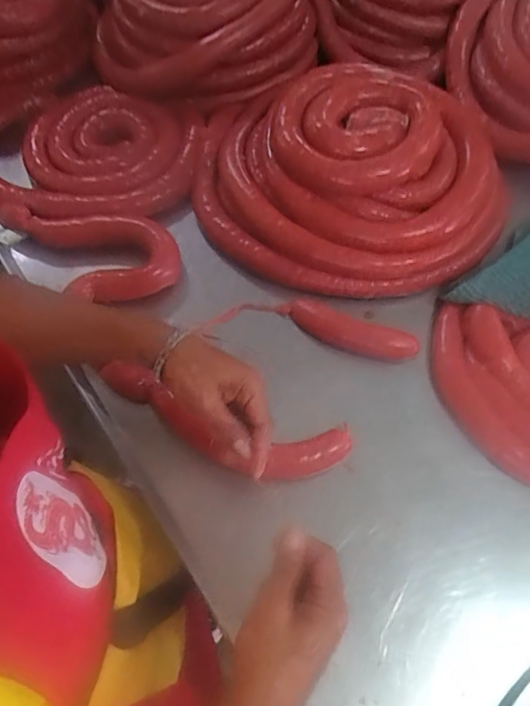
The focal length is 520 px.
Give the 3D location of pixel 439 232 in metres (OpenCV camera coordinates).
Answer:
(0.217, -0.150, 0.645)

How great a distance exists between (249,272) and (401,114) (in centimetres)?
28.9

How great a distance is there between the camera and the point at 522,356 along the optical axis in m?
0.624

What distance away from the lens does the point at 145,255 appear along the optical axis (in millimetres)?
648

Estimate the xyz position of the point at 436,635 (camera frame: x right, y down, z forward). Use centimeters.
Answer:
(16.4, 27.2, 49.8)

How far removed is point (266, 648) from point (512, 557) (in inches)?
12.36

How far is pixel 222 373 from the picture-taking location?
1.471ft

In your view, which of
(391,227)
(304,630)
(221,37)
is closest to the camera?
(304,630)

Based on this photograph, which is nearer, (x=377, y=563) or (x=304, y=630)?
(x=304, y=630)

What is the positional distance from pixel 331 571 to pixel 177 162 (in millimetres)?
575

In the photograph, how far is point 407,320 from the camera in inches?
26.35

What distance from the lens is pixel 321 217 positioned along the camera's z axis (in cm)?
63.2

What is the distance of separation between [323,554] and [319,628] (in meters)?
0.051

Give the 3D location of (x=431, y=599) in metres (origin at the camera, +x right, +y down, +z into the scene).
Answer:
(0.165, 0.245, 0.515)

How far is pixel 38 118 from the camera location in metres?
0.761

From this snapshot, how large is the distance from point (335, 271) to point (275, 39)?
352 mm

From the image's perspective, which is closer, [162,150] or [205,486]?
[205,486]

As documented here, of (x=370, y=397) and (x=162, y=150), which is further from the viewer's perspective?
(x=162, y=150)

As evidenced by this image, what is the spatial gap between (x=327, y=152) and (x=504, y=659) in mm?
564

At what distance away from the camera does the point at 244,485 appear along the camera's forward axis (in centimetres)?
56.4

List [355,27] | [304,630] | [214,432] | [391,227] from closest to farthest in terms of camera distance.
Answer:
[304,630] → [214,432] → [391,227] → [355,27]

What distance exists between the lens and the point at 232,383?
17.59 inches

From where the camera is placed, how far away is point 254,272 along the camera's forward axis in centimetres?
67.5
